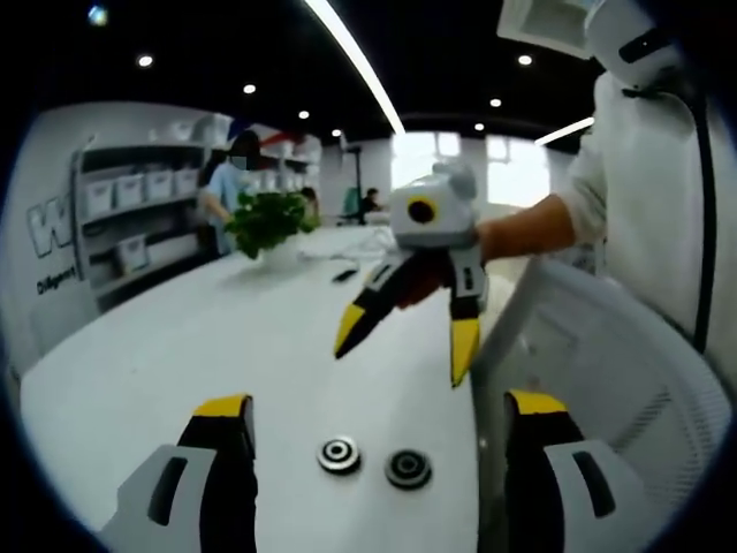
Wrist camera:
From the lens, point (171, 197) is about 1.5 m away.
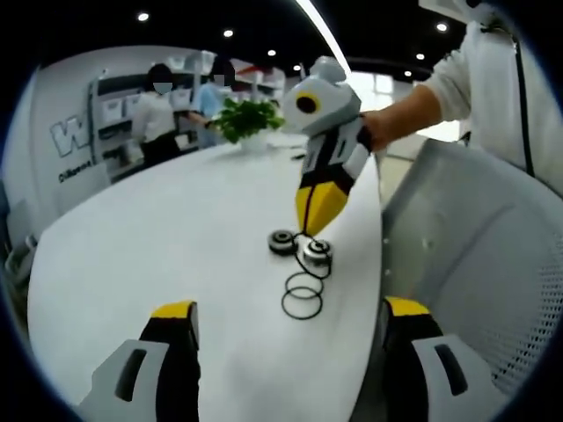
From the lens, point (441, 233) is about 0.2 m away.
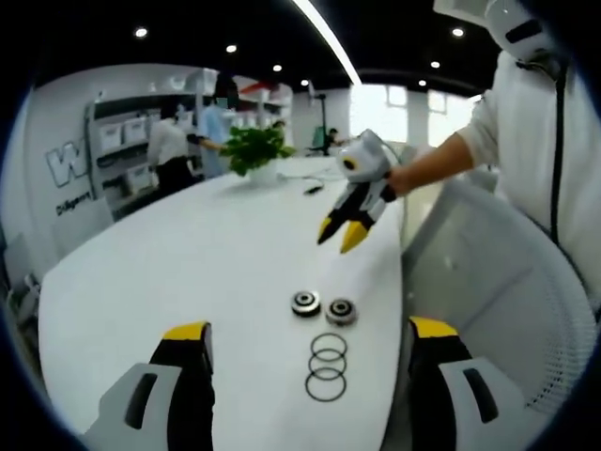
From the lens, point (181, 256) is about 0.4 m away.
